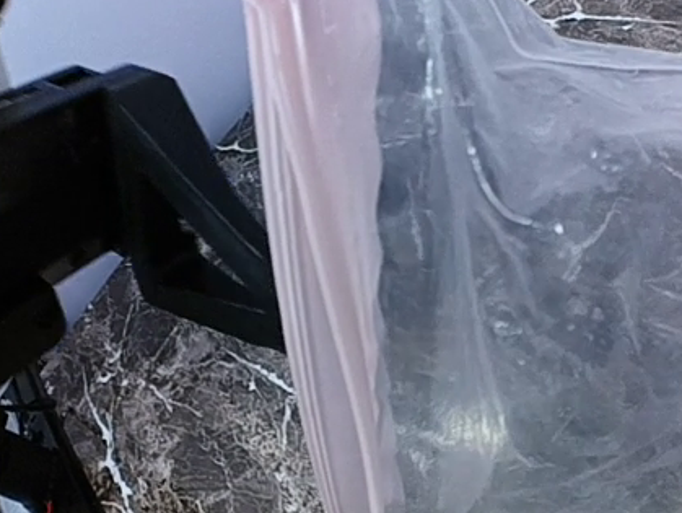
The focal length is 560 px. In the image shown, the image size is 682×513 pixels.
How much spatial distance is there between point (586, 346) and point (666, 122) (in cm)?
18.2

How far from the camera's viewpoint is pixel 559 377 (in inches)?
11.57

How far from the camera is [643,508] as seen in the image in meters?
0.230

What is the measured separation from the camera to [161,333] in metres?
0.508

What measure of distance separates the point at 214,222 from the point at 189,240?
3.8 cm

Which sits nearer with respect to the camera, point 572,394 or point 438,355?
point 572,394

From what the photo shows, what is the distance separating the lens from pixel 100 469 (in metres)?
0.447

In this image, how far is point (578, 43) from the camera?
44.2 centimetres

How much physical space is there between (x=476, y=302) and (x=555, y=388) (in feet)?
0.264

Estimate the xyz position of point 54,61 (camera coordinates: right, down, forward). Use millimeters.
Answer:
(-328, -222, 554)

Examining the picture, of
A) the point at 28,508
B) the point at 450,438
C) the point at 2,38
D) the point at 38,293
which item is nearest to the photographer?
the point at 38,293

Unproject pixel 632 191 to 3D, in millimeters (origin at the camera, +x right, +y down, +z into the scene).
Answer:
(191, -44, 331)

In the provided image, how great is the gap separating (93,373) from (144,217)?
0.466m

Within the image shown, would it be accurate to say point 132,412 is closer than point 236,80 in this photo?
Yes

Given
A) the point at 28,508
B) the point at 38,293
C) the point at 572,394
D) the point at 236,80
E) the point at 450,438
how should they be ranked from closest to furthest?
1. the point at 38,293
2. the point at 572,394
3. the point at 450,438
4. the point at 28,508
5. the point at 236,80

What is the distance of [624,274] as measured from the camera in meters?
0.305

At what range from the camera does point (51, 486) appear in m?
0.444

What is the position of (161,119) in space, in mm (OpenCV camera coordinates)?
(-42, -32, 124)

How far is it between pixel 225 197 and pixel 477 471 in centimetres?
23.7

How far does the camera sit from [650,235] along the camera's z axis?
309mm

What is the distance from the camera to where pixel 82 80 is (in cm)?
13.3

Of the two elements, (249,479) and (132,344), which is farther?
(132,344)

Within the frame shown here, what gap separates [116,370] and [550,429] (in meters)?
0.411
